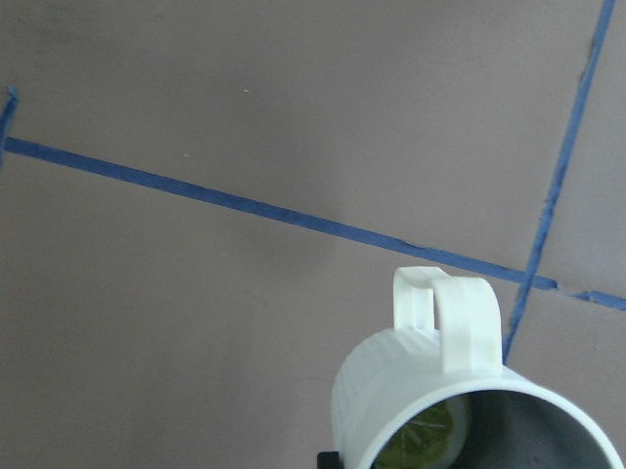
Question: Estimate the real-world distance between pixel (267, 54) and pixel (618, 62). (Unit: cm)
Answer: 27.9

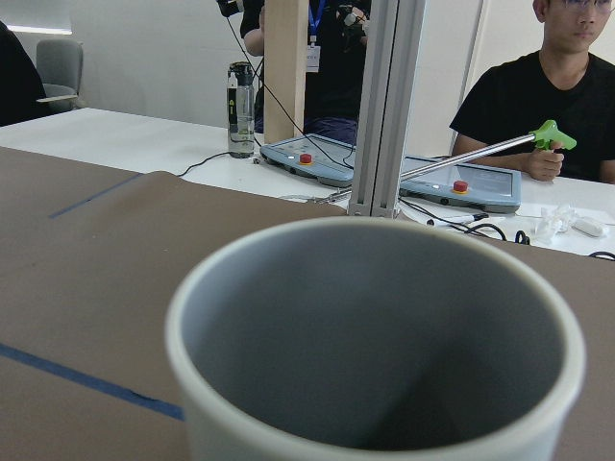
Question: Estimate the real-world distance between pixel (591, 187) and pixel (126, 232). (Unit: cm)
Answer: 110.4

